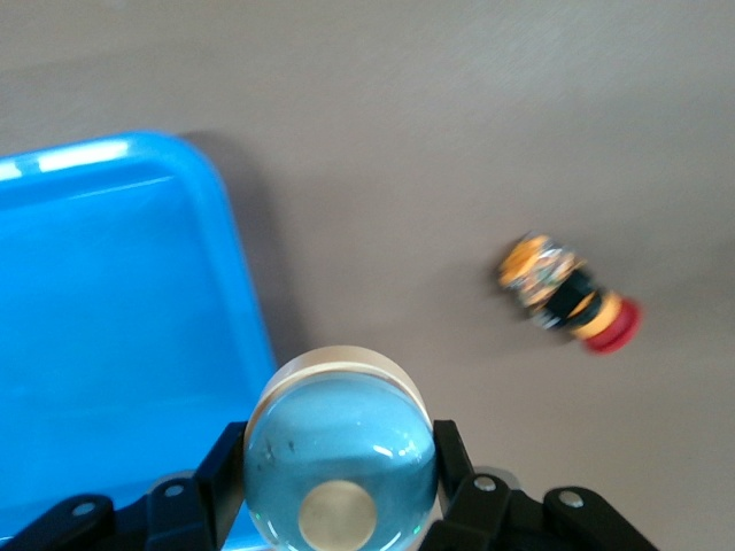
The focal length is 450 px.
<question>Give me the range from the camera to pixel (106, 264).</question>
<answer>The camera is 0.254 m from pixel (106, 264).</answer>
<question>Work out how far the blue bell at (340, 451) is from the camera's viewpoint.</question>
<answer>About 0.118 m from the camera.</answer>
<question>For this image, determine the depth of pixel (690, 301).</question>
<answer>Pixel (690, 301) sits about 0.284 m away.</answer>
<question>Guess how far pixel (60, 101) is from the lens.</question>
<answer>0.231 m.</answer>
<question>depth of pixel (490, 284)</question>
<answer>About 0.274 m from the camera.</answer>
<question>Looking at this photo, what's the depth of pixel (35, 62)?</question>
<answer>Maybe 0.225 m.</answer>
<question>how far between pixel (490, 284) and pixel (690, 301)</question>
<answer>0.134 m</answer>
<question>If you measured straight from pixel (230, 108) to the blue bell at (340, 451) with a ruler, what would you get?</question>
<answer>Around 0.193 m, point to point.</answer>
